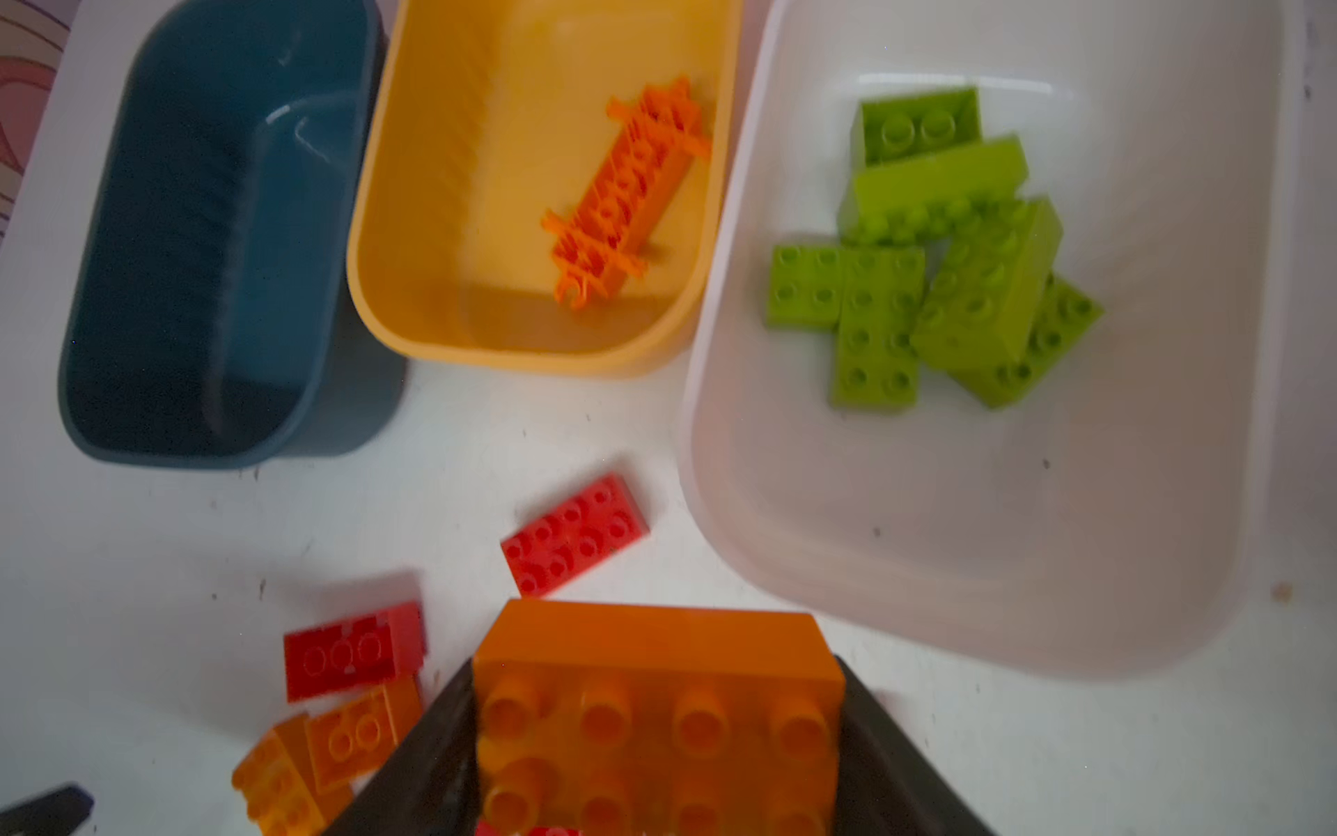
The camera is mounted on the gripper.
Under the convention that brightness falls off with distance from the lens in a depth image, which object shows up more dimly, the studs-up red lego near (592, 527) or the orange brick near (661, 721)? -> the studs-up red lego
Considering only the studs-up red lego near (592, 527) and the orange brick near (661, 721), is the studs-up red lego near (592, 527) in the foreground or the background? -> the background
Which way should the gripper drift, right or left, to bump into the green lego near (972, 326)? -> right
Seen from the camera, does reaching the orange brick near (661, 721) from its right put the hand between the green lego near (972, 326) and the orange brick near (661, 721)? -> yes
